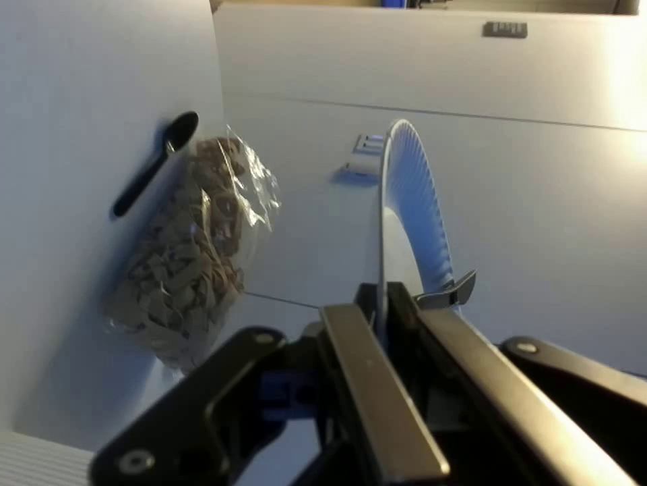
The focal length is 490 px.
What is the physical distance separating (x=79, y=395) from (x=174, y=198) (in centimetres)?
21.5

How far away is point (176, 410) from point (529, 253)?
124.5 centimetres

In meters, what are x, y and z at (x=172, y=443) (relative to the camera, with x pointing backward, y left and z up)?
(-0.080, 0.025, -0.033)

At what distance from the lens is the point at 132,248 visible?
494mm

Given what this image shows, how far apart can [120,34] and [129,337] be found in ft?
0.93

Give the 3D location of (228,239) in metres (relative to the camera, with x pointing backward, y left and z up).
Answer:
(-0.508, 0.100, 0.003)

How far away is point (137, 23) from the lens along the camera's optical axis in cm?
43.9

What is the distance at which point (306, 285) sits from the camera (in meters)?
1.40

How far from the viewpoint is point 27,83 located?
0.34 metres

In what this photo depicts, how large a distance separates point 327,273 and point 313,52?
2.167 feet

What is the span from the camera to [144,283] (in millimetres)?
467

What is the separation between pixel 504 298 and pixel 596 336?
21.0cm

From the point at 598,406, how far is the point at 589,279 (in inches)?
48.30

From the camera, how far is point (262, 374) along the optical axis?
0.363 feet

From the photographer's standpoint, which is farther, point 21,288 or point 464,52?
point 464,52

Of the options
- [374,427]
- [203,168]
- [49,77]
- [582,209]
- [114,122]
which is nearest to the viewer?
[374,427]

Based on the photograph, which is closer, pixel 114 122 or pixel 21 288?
pixel 21 288

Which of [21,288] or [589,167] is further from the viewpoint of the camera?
[589,167]

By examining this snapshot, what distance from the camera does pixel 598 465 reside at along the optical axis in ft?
0.24

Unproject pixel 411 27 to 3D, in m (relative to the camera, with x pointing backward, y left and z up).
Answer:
(-1.445, -0.249, 0.619)

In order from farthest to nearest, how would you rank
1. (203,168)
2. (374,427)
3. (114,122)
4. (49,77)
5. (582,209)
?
(582,209), (203,168), (114,122), (49,77), (374,427)

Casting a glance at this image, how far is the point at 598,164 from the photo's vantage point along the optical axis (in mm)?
1227

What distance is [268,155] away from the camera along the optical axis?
1.47 metres
